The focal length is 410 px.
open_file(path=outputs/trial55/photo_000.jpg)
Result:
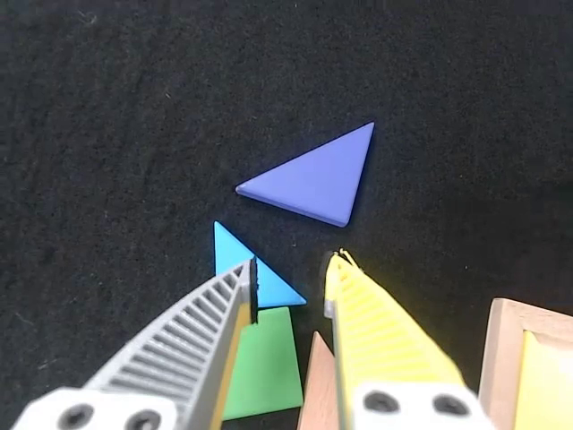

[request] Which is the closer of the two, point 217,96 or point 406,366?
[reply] point 406,366
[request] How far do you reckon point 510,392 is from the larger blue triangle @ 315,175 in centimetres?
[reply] 11 centimetres
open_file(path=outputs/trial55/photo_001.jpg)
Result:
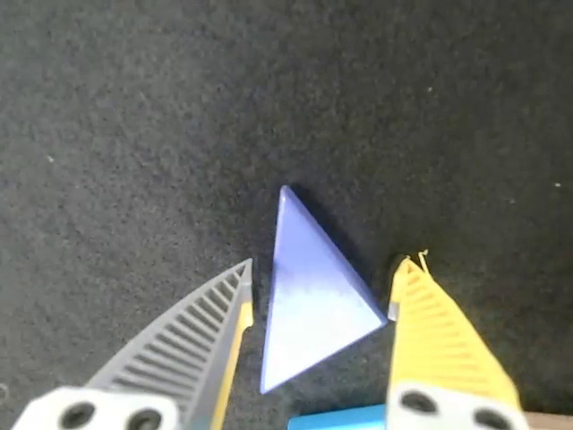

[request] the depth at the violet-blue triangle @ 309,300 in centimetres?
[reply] 11 centimetres
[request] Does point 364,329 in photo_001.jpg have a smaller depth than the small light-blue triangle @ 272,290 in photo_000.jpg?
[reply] yes
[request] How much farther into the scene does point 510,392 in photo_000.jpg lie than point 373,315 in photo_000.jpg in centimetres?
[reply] 4 centimetres
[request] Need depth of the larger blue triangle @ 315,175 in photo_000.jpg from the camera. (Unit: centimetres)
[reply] 17 centimetres
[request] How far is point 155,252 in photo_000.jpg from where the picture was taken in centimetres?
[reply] 16 centimetres
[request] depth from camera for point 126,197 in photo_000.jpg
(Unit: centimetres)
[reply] 17 centimetres
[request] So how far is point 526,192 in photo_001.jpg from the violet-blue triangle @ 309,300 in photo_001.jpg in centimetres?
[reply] 6 centimetres
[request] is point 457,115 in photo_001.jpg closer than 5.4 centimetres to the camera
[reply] no
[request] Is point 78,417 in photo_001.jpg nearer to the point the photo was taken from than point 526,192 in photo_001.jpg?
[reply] yes
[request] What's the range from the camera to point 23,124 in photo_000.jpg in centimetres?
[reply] 17 centimetres
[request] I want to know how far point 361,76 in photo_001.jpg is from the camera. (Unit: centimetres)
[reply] 9 centimetres
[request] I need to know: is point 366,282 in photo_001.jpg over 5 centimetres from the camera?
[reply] yes
